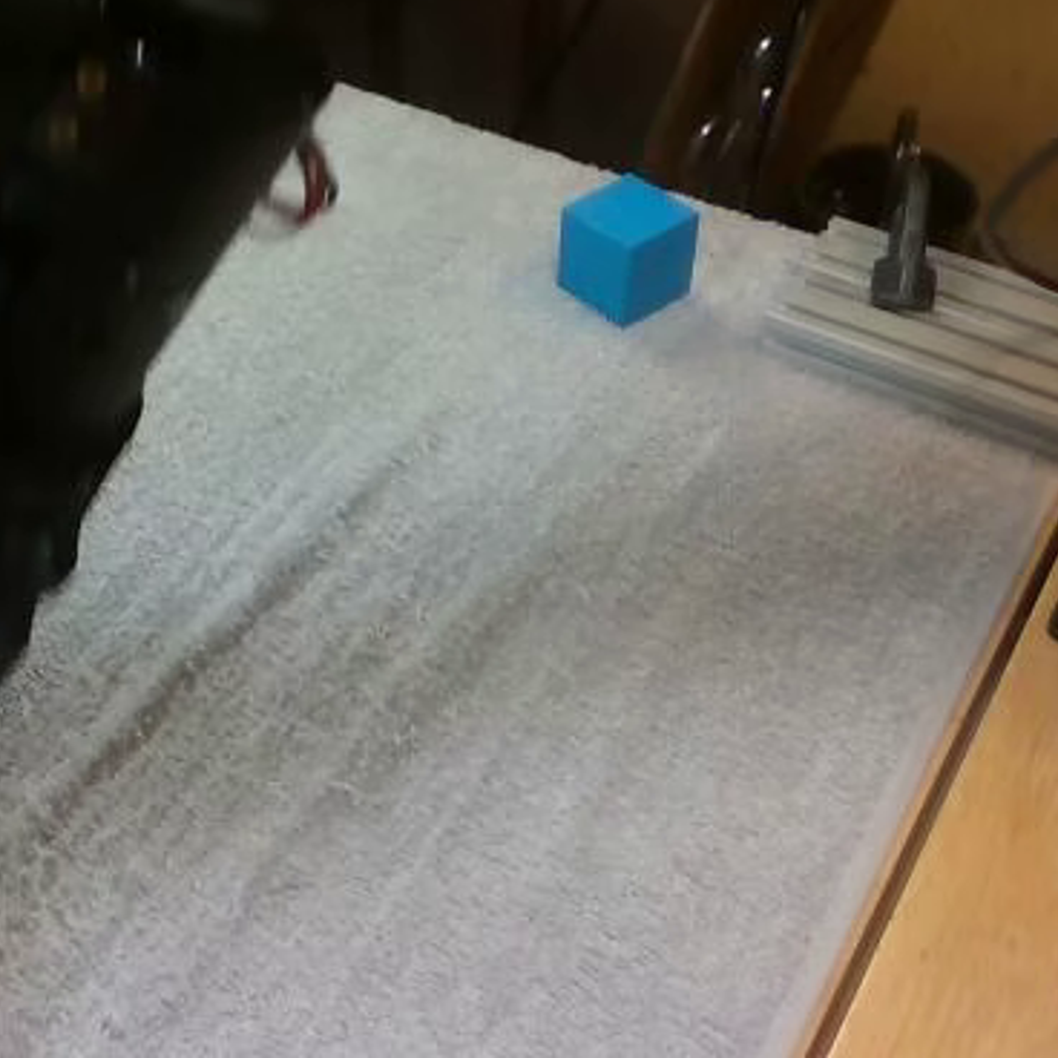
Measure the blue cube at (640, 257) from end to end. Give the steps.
True size ~ 6.4 cm
Endpoints: (565, 207), (687, 288)
Size in pixels = sqrt((687 - 565)**2 + (288 - 207)**2) = 146 px
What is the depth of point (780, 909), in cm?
51.3
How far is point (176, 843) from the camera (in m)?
0.54
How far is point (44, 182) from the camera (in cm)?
31.3
